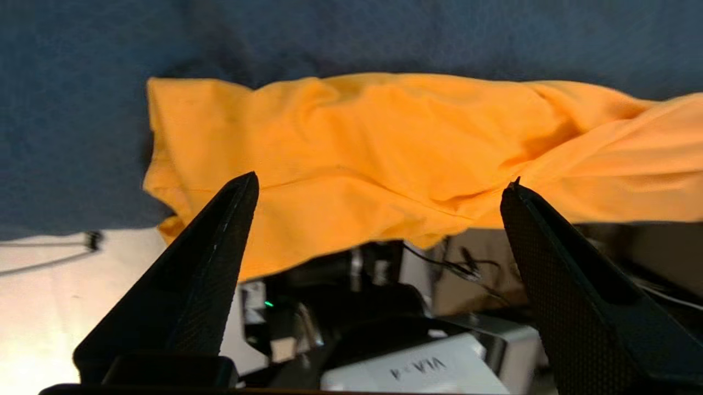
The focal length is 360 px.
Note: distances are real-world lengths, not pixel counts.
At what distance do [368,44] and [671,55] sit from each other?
265 mm

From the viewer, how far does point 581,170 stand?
28.0 cm

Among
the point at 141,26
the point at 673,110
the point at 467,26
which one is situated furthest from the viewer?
the point at 673,110

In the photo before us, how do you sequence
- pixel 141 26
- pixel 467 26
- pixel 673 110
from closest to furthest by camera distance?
pixel 141 26
pixel 467 26
pixel 673 110

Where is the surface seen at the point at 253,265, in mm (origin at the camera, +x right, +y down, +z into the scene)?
(-64, 41, 231)

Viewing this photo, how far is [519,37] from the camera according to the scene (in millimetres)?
223

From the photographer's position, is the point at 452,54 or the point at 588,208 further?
the point at 588,208

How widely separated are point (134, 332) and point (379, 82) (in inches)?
6.73

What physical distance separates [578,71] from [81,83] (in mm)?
300

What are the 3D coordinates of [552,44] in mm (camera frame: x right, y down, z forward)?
(134, -105, 235)

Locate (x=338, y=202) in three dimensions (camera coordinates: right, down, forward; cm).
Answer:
(-0.8, 0.0, 21.4)

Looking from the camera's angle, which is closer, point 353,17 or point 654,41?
point 353,17

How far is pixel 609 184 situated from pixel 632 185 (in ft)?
0.089

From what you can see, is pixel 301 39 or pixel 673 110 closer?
pixel 301 39

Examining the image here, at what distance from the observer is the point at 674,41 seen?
0.276m

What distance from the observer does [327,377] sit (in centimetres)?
37.1

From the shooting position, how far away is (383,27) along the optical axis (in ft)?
0.620

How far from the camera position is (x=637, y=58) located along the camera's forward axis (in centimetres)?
27.0

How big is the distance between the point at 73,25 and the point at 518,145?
0.252m

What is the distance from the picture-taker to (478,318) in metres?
0.451

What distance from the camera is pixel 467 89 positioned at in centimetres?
22.2

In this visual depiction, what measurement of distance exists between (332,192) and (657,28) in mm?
275

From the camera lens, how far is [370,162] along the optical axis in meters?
0.211
